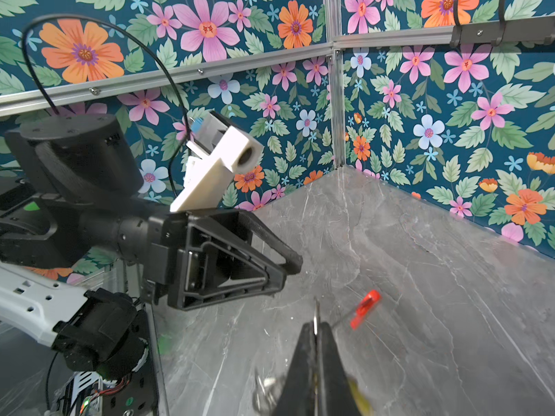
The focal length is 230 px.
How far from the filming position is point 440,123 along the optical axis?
53.9 cm

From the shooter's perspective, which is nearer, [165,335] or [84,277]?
[165,335]

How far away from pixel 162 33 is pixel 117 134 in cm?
47.6

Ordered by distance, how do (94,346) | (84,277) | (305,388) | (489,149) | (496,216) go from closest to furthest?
(305,388)
(94,346)
(489,149)
(496,216)
(84,277)

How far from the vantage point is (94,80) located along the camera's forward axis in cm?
54.3

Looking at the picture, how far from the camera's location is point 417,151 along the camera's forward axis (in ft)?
2.04

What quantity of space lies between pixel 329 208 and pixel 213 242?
1.831ft

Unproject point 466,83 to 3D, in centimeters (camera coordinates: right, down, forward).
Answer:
(42.1, -26.2, 45.5)

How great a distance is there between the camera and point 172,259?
0.18 metres

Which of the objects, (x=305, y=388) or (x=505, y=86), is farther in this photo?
(x=505, y=86)

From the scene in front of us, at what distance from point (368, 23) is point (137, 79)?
0.59 meters

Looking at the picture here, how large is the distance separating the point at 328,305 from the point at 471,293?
0.28 m

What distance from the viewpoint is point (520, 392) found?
0.28m

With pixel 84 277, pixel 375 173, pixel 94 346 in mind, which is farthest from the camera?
pixel 375 173

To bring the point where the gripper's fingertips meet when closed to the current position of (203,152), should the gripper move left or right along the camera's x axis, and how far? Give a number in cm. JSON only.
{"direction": "left", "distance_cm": 7.3}

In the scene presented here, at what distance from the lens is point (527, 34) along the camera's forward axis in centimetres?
31.9

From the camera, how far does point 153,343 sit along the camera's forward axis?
1.621 ft

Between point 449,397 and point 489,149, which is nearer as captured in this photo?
point 449,397

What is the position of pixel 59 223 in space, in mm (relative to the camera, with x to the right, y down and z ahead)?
(-182, 12, 233)

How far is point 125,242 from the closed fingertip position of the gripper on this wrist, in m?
0.19

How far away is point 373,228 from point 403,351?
0.29 meters

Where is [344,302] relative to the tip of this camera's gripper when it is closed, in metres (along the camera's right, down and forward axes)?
(0.122, 0.128, 0.359)

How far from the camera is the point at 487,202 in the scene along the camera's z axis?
0.50 m

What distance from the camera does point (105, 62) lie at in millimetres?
540

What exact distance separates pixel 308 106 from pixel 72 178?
72.5 cm

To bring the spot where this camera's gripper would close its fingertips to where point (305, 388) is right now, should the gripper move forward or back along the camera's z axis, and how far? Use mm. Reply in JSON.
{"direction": "back", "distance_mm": 33}

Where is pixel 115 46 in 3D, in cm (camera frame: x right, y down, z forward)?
(-32.9, -31.4, 53.7)
